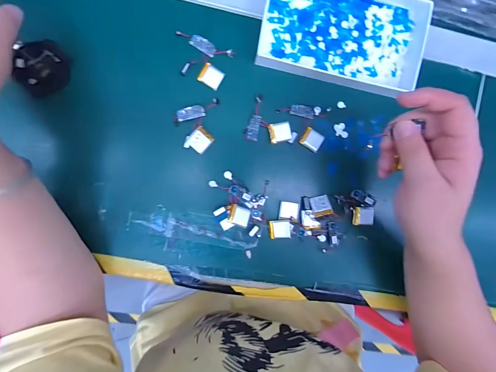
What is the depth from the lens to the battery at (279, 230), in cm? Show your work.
Opposite edges: (269, 229), (291, 229)
True size across the line of sight ≈ 2.5 cm
Size in pixels = 291 - 269 = 22 px
Focal length ≈ 270 px
Distance = focal length * true size / size in pixels = 270 * 2.5 / 22 = 30.7 cm
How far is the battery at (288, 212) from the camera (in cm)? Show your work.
Opposite edges: (278, 210), (299, 212)
True size across the line of sight ≈ 2.3 cm
Size in pixels = sqrt((299 - 278)^2 + (212 - 210)^2) = 21 px
Distance = focal length * true size / size in pixels = 270 * 2.3 / 21 = 29.6 cm
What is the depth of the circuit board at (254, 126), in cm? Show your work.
Opposite edges: (256, 115), (249, 140)
True size across the line of sight ≈ 2.9 cm
Size in pixels = sqrt((256 - 249)^2 + (140 - 115)^2) = 26 px
Distance = focal length * true size / size in pixels = 270 * 2.9 / 26 = 30.1 cm
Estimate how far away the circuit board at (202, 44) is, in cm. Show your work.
Opposite edges: (190, 37), (215, 53)
True size across the line of sight ≈ 3.2 cm
Size in pixels = sqrt((215 - 190)^2 + (53 - 37)^2) = 30 px
Distance = focal length * true size / size in pixels = 270 * 3.2 / 30 = 28.8 cm
